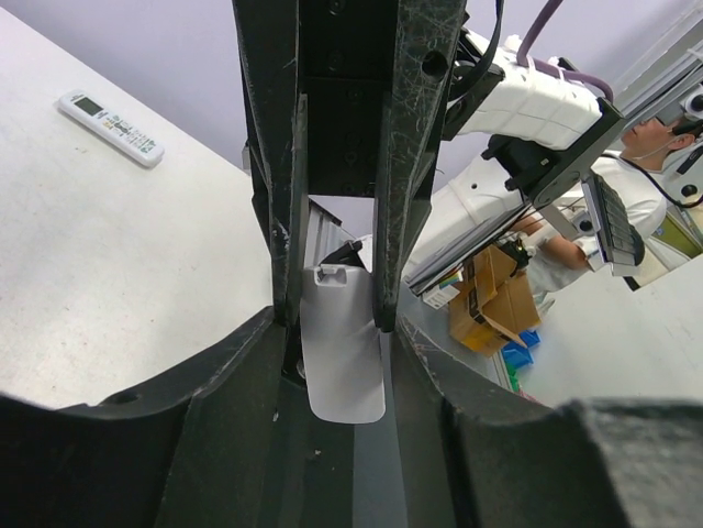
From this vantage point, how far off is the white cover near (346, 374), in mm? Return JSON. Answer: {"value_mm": 145}
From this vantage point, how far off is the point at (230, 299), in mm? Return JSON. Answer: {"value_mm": 555}
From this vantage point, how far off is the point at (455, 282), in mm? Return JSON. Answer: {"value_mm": 878}
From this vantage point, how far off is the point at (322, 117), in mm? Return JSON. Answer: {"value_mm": 164}
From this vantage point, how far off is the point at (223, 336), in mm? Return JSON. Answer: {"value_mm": 516}
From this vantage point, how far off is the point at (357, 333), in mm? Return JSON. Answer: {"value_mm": 139}
